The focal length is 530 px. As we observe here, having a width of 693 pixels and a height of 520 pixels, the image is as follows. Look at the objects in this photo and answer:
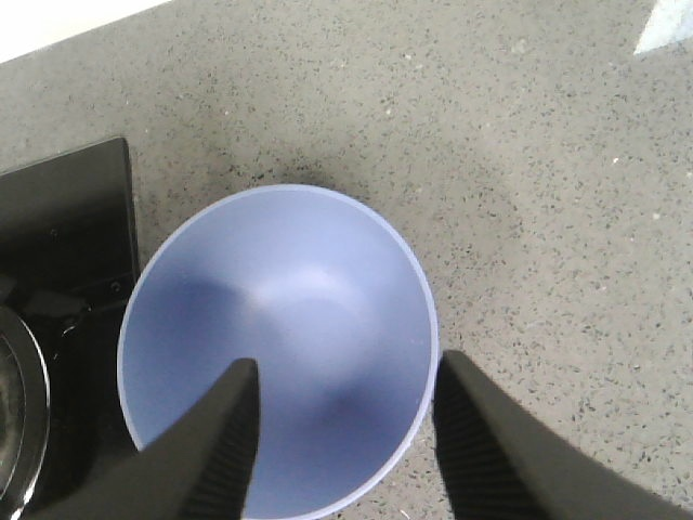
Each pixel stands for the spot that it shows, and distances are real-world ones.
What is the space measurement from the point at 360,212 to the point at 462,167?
0.098 m

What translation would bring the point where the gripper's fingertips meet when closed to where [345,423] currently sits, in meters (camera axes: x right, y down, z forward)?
(-0.003, 0.059, 0.159)

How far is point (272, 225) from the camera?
285mm

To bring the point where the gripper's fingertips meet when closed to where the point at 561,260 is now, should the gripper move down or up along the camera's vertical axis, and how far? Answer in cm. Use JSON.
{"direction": "up", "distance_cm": 2.5}

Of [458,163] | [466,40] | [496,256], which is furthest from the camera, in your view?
[466,40]

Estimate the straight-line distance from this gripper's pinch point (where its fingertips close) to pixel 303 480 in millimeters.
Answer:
146

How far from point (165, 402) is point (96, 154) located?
8.03 inches

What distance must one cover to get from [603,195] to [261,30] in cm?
26.1

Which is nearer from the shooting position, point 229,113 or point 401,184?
point 401,184

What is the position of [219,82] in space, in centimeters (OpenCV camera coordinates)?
(-9.5, -12.0, 38.4)

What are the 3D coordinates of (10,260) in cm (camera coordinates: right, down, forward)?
(-23.4, 0.8, 36.7)

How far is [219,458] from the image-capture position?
0.083 metres

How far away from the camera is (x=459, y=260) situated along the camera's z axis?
0.306 metres

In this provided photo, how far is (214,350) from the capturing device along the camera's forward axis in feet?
0.987

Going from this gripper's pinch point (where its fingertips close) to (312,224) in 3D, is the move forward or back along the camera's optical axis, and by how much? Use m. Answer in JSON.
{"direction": "forward", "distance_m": 0.165}

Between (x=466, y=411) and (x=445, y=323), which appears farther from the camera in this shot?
(x=445, y=323)

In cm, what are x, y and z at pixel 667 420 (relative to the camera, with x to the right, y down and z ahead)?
(15.6, 8.5, 26.3)

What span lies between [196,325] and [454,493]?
0.713ft

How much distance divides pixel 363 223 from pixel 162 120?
0.666ft

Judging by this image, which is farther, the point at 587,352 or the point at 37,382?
the point at 37,382

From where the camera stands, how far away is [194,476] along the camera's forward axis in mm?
71

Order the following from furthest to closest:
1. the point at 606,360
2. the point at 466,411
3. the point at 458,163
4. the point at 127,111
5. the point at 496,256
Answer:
the point at 127,111, the point at 458,163, the point at 496,256, the point at 606,360, the point at 466,411

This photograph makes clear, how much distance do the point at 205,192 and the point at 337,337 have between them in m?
0.140

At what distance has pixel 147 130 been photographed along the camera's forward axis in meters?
0.385

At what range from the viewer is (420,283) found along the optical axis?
25.1 centimetres

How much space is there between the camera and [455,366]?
0.344ft

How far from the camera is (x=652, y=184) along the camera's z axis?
11.77 inches
